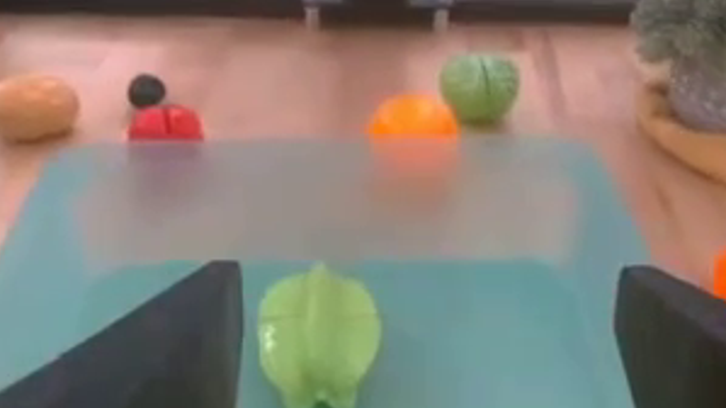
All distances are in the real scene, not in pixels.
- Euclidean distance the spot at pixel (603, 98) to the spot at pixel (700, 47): 4.6 inches
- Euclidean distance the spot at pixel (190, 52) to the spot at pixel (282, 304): 13.3 inches
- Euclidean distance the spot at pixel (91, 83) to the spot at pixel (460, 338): 13.7 inches
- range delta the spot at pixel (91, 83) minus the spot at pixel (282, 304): 9.3 inches
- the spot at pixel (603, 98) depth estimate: 21.7 inches
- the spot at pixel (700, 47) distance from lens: 17.3 inches
